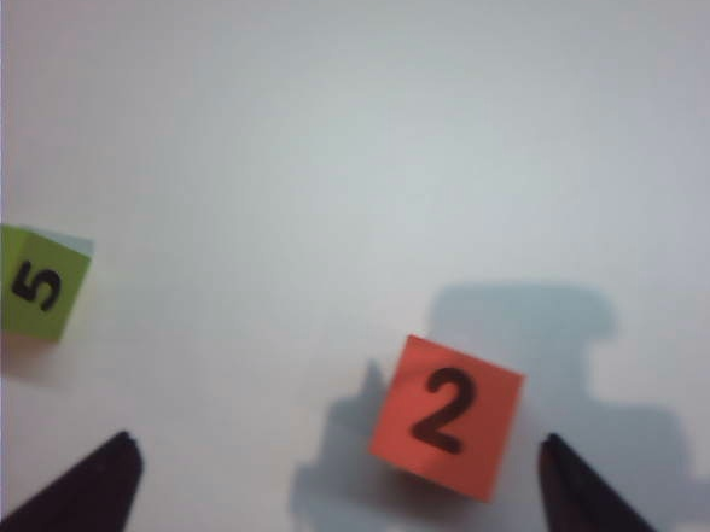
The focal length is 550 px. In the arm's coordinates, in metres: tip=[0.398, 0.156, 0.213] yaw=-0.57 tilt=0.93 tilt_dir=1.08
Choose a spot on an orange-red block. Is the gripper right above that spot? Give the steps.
Orange-red block: pixel (447, 414)
Going straight down, the gripper lands at: (408, 456)
Gap right in the image: about 0.015 m
Gap up in the image: about 0.016 m
Image right, in the arm's axes = (cos(yaw), sin(yaw)) = (cos(-0.57), sin(-0.57)) = (0.842, -0.540)
Image up, in the arm's axes = (-sin(yaw), cos(yaw)) = (0.540, 0.842)
Move = gap right * image right + gap up * image up = 0.015 * (0.842, -0.540) + 0.016 * (0.540, 0.842) = (0.021, 0.005) m
New position = tip + move = (0.398, 0.156) + (0.021, 0.005) = (0.419, 0.161) m
Length of the move = sqrt(0.021^2 + 0.005^2) = 0.022 m
Lined up (within 0.02 m)? 0.022 >= 0.02, so no
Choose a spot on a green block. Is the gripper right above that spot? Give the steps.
Green block: pixel (42, 282)
Going straight down, the gripper lands at: (408, 456)
Gap right in the image: about -0.197 m
Gap up in the image: about 0.081 m
Image right, in the arm's axes = (cos(yaw), sin(yaw)) = (cos(-0.57), sin(-0.57)) = (0.842, -0.540)
Image up, in the arm's axes = (-sin(yaw), cos(yaw)) = (0.540, 0.842)
Move = gap right * image right + gap up * image up = -0.197 * (0.842, -0.540) + 0.081 * (0.540, 0.842) = (-0.122, 0.175) m
New position = tip + move = (0.398, 0.156) + (-0.122, 0.175) = (0.276, 0.331) m
Length of the move = sqrt((-0.122)^2 + 0.175^2) = 0.213 m
Lined up (within 0.02 m)? 0.213 >= 0.02, so no
